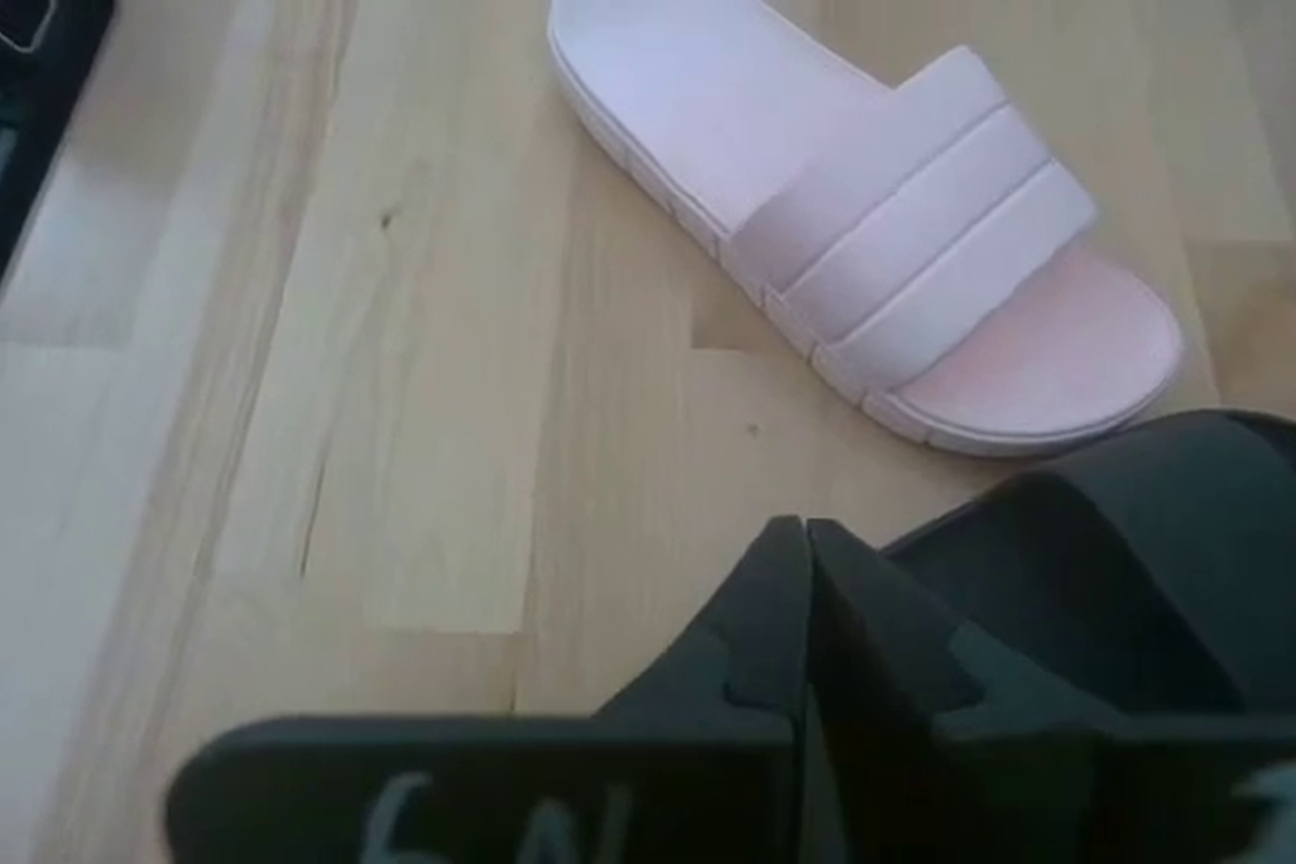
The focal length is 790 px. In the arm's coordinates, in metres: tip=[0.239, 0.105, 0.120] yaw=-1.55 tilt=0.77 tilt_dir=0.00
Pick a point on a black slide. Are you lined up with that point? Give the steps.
Black slide: pixel (1189, 565)
Spot straight below the gripper: (762, 668)
Gap right in the image ≈ 0.097 m
Gap up in the image ≈ 0.017 m
Image right, in the arm's axes = (cos(yaw), sin(yaw)) = (cos(-1.55), sin(-1.55)) = (0.021, -1.000)
Image up, in the arm's axes = (-sin(yaw), cos(yaw)) = (1.000, 0.021)
Move = gap right × image right + gap up × image up = 0.097 × (0.021, -1.000) + 0.017 × (1.000, 0.021) = (0.019, -0.097) m
Target = tip + move = (0.239, 0.105) + (0.019, -0.097) = (0.258, 0.008) m
Length of the move = √(0.019² + (-0.097)²) = 0.099 m
Lined up (within 0.02 m)? 0.099 ≥ 0.02, so no
